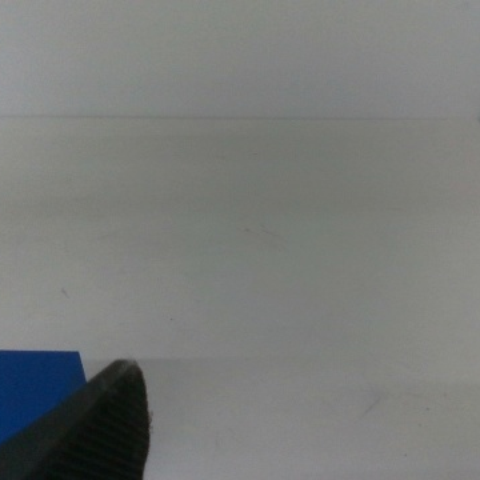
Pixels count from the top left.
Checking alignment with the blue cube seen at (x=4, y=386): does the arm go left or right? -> Left
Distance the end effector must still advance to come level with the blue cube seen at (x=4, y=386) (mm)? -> 112 millimeters
